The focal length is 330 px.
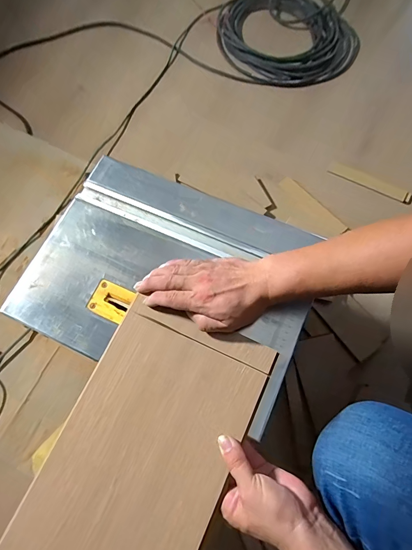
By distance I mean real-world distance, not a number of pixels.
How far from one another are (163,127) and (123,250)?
0.533 m

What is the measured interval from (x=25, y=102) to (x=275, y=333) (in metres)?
1.060

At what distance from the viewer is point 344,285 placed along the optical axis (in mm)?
377

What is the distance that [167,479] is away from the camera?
14.70 inches

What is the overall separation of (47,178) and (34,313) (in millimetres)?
554

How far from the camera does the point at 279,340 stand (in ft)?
1.438

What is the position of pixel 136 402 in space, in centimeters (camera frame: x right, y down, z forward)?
(-8.8, 15.9, 40.1)

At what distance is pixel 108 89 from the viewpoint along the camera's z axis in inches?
39.64

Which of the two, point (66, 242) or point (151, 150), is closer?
point (66, 242)

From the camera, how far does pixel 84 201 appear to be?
0.519m

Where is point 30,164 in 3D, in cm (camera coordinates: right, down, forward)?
(-48.2, -30.2, 89.3)

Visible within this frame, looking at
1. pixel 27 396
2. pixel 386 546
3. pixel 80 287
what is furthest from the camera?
pixel 27 396

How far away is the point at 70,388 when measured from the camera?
28.08 inches

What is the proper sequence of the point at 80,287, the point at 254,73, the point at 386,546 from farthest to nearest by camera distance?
the point at 254,73 → the point at 80,287 → the point at 386,546

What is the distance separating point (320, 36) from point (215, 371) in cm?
118.4

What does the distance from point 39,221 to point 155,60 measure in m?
0.630

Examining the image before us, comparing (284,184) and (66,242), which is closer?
(66,242)

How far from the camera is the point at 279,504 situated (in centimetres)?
32.4

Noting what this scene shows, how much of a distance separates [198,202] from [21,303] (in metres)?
0.301

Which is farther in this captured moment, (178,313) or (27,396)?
(27,396)

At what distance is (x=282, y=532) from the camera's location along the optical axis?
0.320m

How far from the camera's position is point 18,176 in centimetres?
88.7

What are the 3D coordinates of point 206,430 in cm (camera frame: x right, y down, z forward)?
(0.0, 19.0, 39.3)
